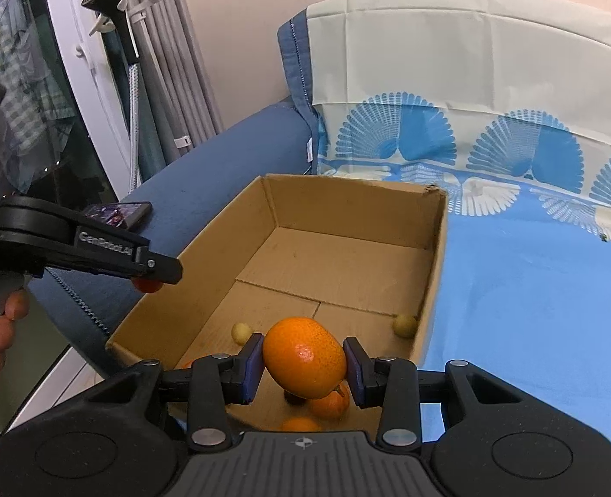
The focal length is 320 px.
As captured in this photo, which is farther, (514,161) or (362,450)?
(514,161)

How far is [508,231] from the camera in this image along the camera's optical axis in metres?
0.478

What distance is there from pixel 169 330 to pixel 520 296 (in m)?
0.463

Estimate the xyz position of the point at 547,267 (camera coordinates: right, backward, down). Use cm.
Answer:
(37.4, -40.0, 2.3)

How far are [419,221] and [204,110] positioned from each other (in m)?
0.887

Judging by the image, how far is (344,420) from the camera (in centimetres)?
28.1

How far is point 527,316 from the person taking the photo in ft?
1.150

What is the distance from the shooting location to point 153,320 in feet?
1.093

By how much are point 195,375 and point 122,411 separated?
1.06 inches

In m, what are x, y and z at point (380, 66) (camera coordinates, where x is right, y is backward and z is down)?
(0.155, -0.593, -0.382)

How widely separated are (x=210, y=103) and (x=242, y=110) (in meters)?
0.121

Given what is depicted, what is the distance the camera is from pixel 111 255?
0.136 m

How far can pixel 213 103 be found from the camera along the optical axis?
1046 millimetres

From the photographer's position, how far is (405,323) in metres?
0.341

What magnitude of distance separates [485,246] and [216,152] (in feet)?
1.613

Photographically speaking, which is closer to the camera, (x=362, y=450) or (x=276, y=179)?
(x=362, y=450)

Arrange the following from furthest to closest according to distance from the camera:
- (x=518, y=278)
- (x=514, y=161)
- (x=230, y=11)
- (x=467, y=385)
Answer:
(x=230, y=11), (x=514, y=161), (x=518, y=278), (x=467, y=385)

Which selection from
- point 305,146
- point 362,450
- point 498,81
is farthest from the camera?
point 305,146

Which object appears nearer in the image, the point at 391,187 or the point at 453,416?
the point at 453,416

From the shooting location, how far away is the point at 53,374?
82.3 cm

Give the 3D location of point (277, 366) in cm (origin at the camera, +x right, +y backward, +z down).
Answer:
(-1.1, -11.9, 4.5)

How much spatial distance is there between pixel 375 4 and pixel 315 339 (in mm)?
703

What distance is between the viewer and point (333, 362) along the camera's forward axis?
0.118 m
